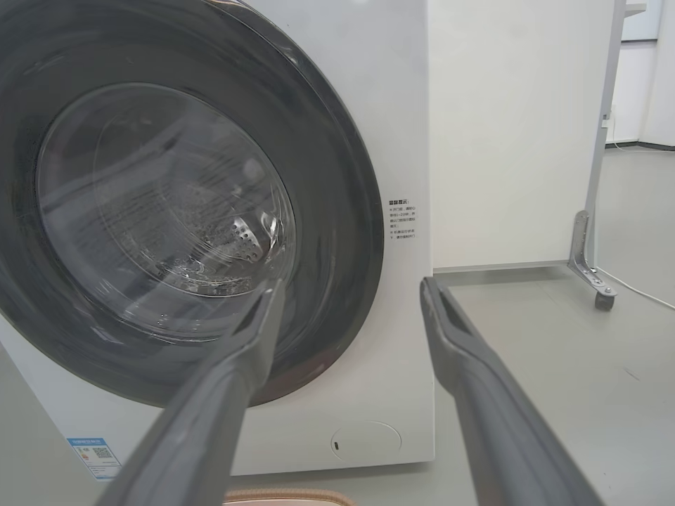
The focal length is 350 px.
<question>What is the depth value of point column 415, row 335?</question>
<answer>about 474 mm</answer>
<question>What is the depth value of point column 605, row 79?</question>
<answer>about 841 mm</answer>
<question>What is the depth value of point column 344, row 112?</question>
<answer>about 353 mm</answer>
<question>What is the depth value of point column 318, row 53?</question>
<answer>about 352 mm</answer>
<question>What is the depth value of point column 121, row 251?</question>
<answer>about 479 mm</answer>
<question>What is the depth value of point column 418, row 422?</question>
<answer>about 538 mm</answer>
